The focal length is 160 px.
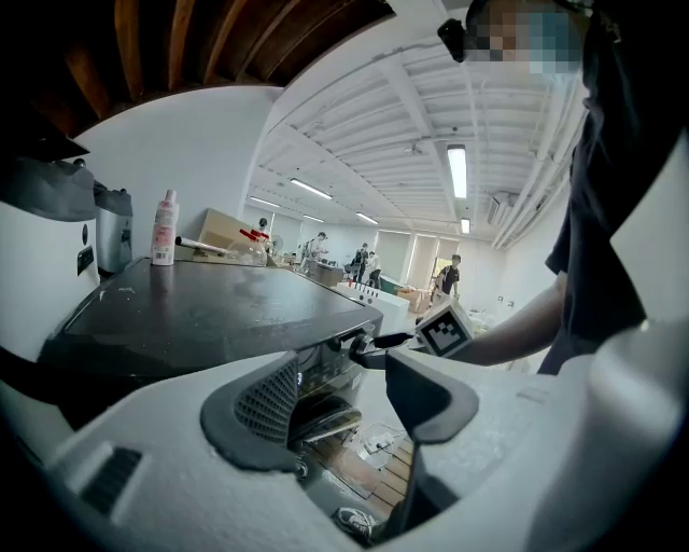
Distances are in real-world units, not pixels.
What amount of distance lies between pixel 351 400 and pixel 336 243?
4.787 m

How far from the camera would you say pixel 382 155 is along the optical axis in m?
2.291

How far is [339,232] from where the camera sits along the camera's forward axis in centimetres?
495.7

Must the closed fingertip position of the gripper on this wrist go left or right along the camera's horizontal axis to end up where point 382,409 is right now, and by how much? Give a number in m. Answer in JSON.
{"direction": "right", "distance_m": 0.339}

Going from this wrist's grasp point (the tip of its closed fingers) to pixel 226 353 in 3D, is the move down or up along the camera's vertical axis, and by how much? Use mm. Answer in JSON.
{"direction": "down", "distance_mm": 37}

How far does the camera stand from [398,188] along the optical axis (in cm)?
329.8

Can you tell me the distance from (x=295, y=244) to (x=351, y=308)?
204.46 inches

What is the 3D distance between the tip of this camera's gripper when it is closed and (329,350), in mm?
161

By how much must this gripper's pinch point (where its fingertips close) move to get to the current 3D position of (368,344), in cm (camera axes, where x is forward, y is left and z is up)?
(21.5, -4.1, -9.7)

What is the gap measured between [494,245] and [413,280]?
2.630 metres

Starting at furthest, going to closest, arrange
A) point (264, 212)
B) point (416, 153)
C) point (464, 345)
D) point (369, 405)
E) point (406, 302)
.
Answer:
point (264, 212)
point (406, 302)
point (416, 153)
point (369, 405)
point (464, 345)

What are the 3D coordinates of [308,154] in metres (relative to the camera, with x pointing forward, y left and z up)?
(2.378, 0.625, 2.008)

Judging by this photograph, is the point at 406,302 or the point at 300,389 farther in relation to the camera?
the point at 406,302

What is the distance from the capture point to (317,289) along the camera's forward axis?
513 millimetres

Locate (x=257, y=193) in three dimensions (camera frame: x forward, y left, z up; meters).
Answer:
(4.688, 2.880, 2.619)

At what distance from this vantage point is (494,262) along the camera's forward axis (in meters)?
3.701

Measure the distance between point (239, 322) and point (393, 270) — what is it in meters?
4.670

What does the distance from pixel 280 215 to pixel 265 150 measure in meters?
2.731

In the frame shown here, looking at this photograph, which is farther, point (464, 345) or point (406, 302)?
point (406, 302)

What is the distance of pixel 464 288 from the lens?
4.090 m

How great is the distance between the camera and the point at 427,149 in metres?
1.575

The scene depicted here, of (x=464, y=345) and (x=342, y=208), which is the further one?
(x=342, y=208)

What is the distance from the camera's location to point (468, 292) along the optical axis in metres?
4.016

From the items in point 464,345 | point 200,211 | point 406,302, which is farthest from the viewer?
point 406,302

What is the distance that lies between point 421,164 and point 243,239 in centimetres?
277.1

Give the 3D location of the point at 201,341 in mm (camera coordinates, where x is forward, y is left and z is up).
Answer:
(149, 172, -82)

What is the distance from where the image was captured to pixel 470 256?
4.072 m
